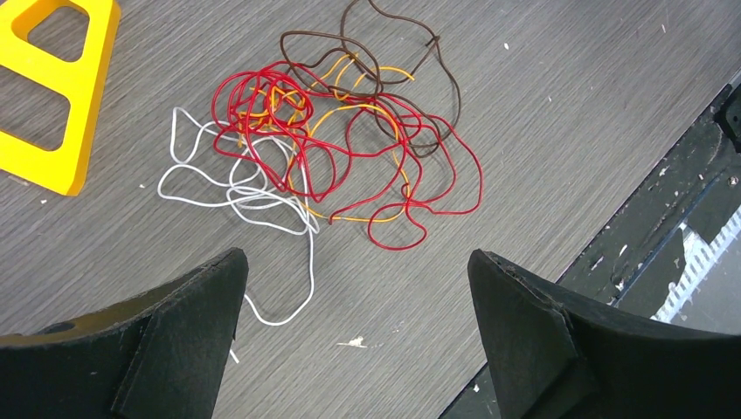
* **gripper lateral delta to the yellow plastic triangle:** 18.4 centimeters left.
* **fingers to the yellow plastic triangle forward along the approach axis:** 8.0 centimeters.
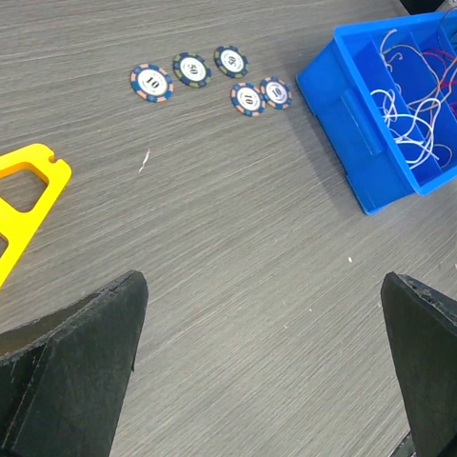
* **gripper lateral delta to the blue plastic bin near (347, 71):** 7.7 centimeters right.
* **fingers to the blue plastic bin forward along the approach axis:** 32.1 centimeters.
